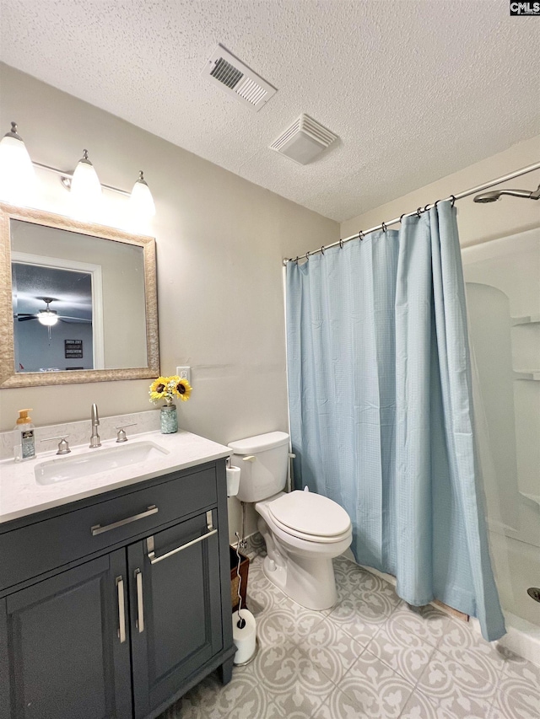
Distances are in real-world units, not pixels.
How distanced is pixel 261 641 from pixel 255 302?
1744 mm

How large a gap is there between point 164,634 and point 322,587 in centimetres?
81

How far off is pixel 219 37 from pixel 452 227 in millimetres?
1179

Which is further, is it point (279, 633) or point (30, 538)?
point (279, 633)

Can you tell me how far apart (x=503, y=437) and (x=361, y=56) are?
1975mm

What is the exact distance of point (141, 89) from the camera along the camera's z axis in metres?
1.22

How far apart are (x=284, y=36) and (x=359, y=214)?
4.76 feet

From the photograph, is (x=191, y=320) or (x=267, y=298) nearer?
(x=191, y=320)

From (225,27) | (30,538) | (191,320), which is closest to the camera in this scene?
(30,538)

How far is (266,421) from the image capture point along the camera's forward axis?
192 cm

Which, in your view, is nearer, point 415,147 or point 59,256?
point 59,256

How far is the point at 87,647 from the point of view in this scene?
79cm

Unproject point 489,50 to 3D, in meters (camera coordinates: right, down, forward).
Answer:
(0.83, -1.17, 1.08)

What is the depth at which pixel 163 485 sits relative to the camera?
3.05 ft

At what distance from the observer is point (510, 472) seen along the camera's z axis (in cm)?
161

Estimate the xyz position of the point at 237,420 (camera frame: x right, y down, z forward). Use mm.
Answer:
(-201, 377, 1767)

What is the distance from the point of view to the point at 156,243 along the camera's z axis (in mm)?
1468

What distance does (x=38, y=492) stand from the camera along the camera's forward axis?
0.78 meters

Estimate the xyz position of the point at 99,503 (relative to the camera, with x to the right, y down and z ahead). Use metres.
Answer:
(-0.49, 0.41, 0.81)

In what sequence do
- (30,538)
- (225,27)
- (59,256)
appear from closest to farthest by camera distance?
(30,538)
(225,27)
(59,256)

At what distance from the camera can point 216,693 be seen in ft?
3.50

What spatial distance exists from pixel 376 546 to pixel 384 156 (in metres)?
2.20

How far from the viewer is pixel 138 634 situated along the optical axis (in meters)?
0.87
